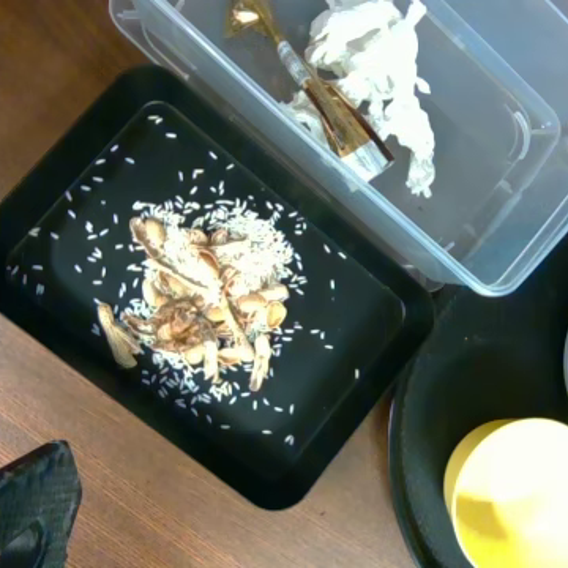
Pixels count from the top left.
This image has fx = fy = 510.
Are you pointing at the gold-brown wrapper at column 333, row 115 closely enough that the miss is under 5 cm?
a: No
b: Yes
b: Yes
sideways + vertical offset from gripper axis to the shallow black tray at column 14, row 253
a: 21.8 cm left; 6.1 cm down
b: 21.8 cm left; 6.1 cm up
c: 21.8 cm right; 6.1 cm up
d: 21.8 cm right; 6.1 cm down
a: 21.8 cm left; 6.1 cm down
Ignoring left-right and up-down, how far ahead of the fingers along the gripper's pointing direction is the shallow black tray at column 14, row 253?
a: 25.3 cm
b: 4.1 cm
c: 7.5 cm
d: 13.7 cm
a: 25.3 cm
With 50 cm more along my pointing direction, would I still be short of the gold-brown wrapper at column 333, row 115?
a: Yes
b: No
b: No
